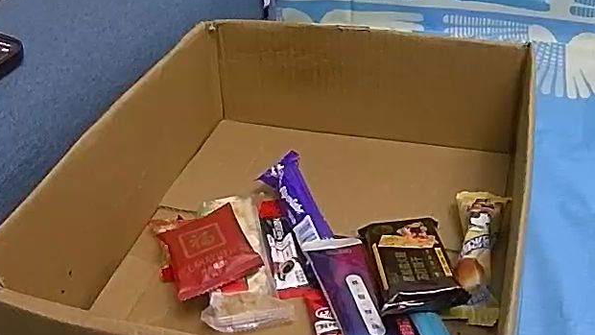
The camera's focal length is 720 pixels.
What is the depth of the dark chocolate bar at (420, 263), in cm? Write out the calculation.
True size: about 4.9 cm
Opposite edges: (374, 277), (448, 255)
Size in the image = sqrt((448 - 374)^2 + (277 - 255)^2) = 77 px
Depth = focal length * true size / size in the image = 720 * 4.9 / 77 = 45.8 cm
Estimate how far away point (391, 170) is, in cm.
58.0
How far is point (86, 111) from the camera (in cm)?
50.8
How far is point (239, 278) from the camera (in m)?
0.43
